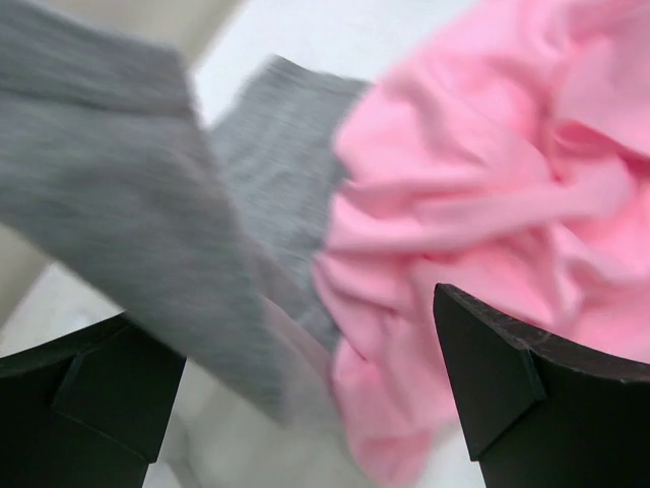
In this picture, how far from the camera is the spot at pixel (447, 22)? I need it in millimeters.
~345 mm
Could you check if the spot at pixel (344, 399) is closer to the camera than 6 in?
no
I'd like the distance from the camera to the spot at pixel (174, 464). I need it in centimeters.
~28.9 cm
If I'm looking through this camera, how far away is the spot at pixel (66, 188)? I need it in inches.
~2.9 in
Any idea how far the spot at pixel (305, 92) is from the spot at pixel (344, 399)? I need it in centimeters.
~29.2 cm
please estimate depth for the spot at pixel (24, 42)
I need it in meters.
~0.067 m
